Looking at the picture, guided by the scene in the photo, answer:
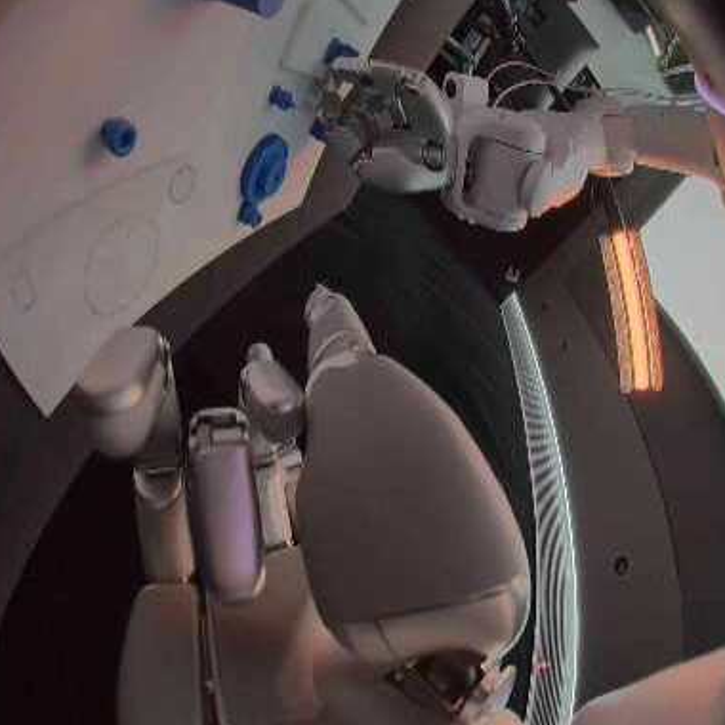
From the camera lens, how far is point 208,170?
0.159 metres

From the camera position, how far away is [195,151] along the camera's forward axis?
0.134 meters

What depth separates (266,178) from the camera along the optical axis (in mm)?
214

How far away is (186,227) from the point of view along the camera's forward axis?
0.562 feet

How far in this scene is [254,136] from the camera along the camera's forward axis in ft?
0.603

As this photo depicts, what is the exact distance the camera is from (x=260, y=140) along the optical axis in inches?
7.68

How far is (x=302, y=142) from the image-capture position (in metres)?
0.266

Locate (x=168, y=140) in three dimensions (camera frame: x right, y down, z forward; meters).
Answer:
(-0.111, -0.111, 0.106)

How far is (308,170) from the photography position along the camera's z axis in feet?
1.103

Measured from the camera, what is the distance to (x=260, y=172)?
20.9 centimetres
